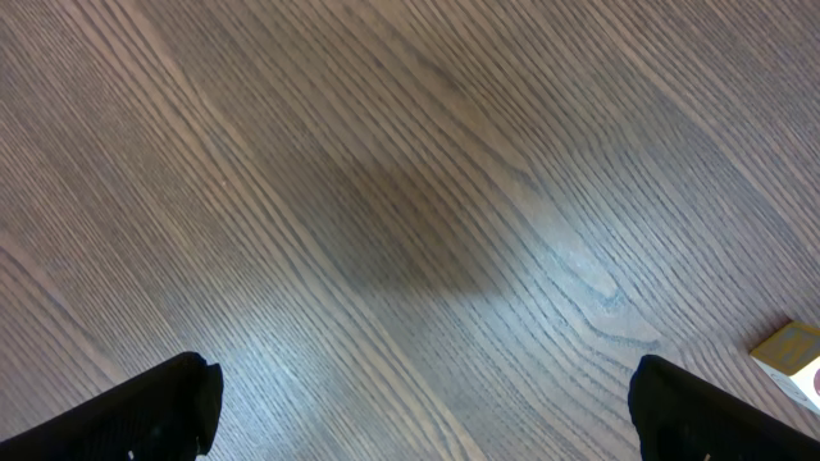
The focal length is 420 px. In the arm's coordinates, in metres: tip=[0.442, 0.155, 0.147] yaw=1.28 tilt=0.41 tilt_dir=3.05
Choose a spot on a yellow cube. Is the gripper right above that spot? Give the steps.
Yellow cube: at (787, 354)
Where the gripper would land: (433, 273)
Offset right in the image ≈ 0.182 m
Offset up in the image ≈ -0.035 m
Image right, in the arm's axes = (cos(yaw), sin(yaw)) = (cos(1.28), sin(1.28)) = (0.287, 0.958)
Image up, in the arm's axes = (-sin(yaw), cos(yaw)) = (-0.958, 0.287)
Move = offset right × image right + offset up × image up = 0.182 × (0.287, 0.958) + (-0.035) × (-0.958, 0.287) = (0.086, 0.164) m
Goal = tip + move = (0.442, 0.155) + (0.086, 0.164) = (0.528, 0.319) m
Distance to move = √(0.086² + 0.164²) = 0.185 m
Lined up (within 0.02 m)? 0.185 ≥ 0.02, so no
